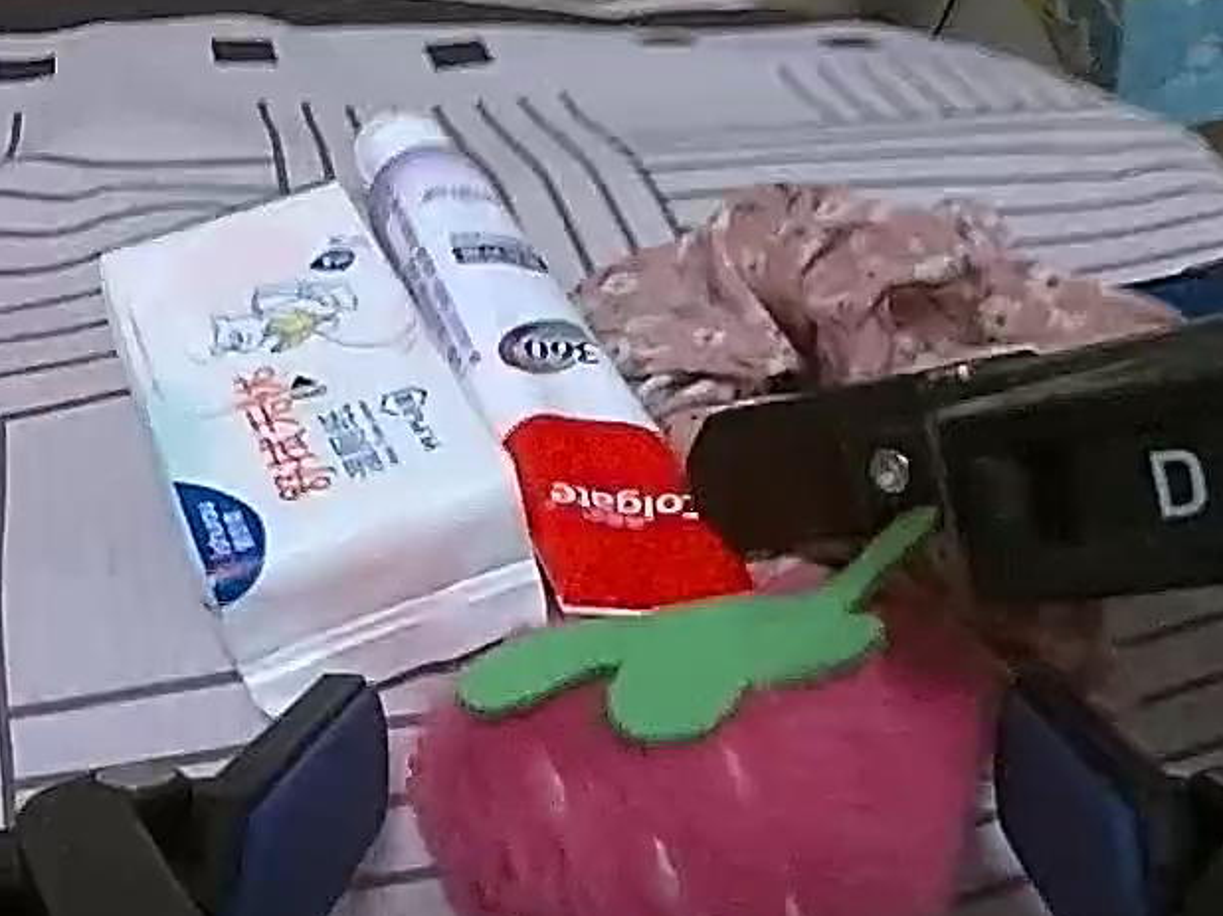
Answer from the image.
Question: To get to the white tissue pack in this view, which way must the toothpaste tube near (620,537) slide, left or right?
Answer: Left

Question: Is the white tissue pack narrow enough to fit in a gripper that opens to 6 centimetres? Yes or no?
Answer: Yes

